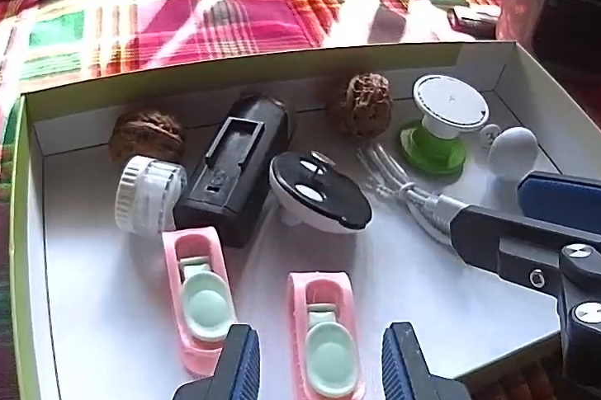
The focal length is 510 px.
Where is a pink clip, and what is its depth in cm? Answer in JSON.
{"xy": [321, 309], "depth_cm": 15.2}
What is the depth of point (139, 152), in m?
0.180
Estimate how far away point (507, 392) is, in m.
0.162
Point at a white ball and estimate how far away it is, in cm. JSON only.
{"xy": [514, 152], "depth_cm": 21.4}
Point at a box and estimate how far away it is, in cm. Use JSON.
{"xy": [101, 369], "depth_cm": 14.5}
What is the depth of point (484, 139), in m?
0.238
